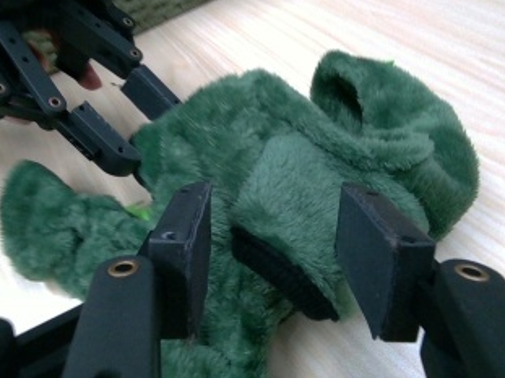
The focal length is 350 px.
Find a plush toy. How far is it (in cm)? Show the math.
Location: (265, 141)
Opposite edges: (195, 95), (288, 315)
Apparent span = √((288 − 195)² + (315 − 95)²) = 239 px
Real span ≈ 11.2 cm
Depth = focal length × real span ÷ apparent span = 350 × 11.2 ÷ 239 = 16.4 cm
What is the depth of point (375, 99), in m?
0.167
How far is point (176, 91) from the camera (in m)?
0.281
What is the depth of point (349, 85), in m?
0.176
